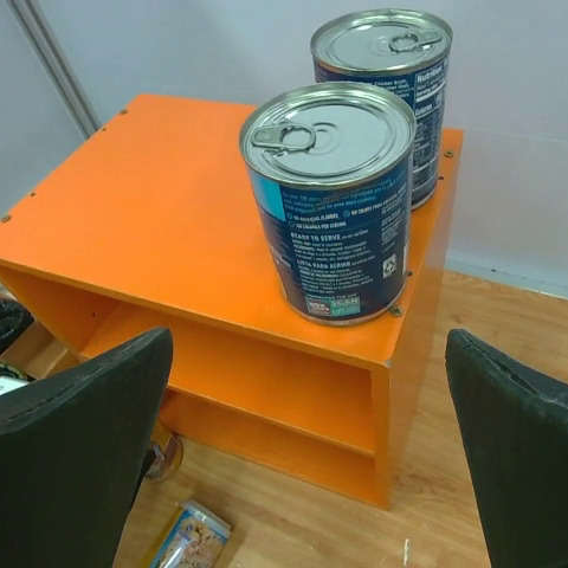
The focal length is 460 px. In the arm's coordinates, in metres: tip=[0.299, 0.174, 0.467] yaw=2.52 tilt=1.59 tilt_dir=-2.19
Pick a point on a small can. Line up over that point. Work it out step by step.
Small can: at (326, 148)
Going straight down, the gripper lands at: (334, 464)
Offset right in the picture: about 0.007 m
Offset up in the picture: about 0.106 m
Picture right, in the arm's axes = (cos(yaw), sin(yaw)) = (cos(2.52), sin(2.52)) = (-0.813, 0.582)
Picture up, in the arm's axes = (-sin(yaw), cos(yaw)) = (-0.582, -0.813)
Move = offset right * picture right + offset up * picture up = 0.007 * (-0.813, 0.582) + 0.106 * (-0.582, -0.813) = (-0.067, -0.082) m
Goal = tip + move = (0.299, 0.174) + (-0.067, -0.082) = (0.232, 0.092) m
Length of the move = sqrt((-0.067)^2 + (-0.082)^2) = 0.106 m
Lined up before the move (within 0.02 m)? 0.106 >= 0.02, so no
